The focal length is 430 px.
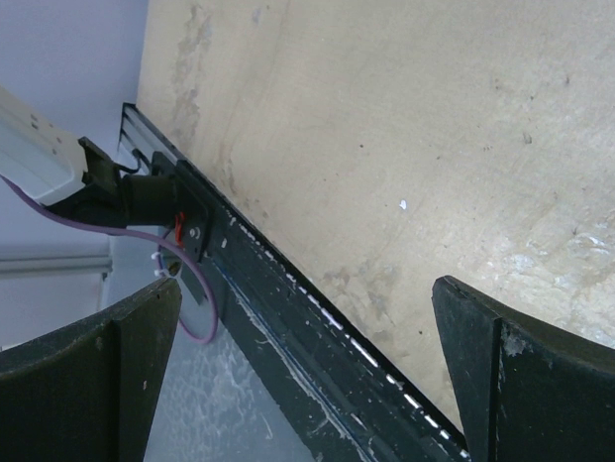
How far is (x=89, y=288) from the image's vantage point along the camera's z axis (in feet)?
2.76

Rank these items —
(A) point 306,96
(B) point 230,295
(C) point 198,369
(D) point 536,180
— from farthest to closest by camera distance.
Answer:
(C) point 198,369 > (B) point 230,295 > (A) point 306,96 > (D) point 536,180

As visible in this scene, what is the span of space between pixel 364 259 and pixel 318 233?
5.4cm

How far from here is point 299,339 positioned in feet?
1.17

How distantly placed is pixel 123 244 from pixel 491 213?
0.68 m

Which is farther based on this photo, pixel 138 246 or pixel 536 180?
pixel 138 246

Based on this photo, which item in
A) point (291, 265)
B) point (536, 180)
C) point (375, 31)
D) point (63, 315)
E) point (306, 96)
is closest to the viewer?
point (536, 180)

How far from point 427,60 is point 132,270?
2.036 ft

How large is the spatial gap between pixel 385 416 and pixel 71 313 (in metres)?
0.78

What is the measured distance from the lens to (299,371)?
350 millimetres

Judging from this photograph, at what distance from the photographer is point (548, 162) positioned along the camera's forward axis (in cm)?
20.1

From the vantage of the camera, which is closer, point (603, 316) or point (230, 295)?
point (603, 316)

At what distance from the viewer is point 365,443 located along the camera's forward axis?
295mm

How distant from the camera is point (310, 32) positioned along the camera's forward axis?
1.120ft

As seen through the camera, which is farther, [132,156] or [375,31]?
[132,156]

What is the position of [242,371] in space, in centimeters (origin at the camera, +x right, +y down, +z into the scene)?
(-6.5, 14.0, 42.5)

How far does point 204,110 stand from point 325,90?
219 mm

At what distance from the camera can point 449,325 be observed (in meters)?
0.13

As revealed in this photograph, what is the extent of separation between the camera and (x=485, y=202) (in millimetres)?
227

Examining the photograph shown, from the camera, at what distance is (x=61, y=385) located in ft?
0.26

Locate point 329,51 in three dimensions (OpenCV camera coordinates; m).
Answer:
(0.016, -0.136, 0.324)

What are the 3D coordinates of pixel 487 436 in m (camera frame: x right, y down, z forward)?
(0.045, 0.051, 0.104)

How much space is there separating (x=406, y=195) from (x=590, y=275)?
0.11 meters
